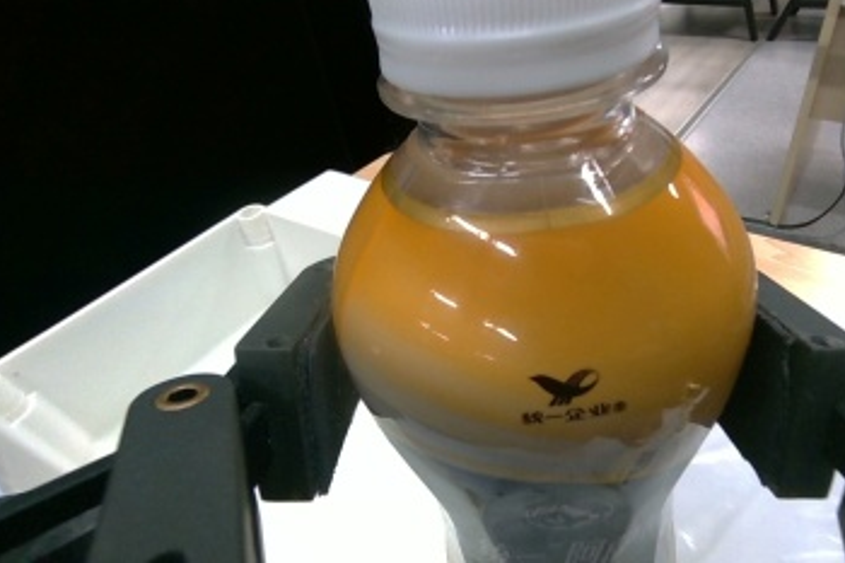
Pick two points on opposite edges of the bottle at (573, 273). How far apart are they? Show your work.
Real size ≈ 6.0 cm
Opposite edges: (336, 273), (754, 273)
Size in the image = 754 - 336 = 418 px
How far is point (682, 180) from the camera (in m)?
0.071
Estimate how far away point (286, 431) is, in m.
0.074
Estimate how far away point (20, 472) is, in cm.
26.9
